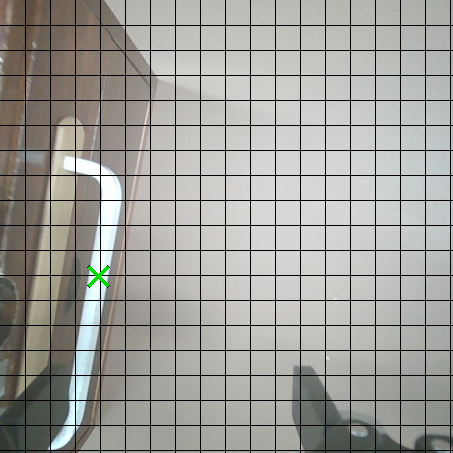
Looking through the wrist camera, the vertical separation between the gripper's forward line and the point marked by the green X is 4.0 cm up.
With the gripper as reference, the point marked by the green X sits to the left.
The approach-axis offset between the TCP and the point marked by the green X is 4.3 cm.
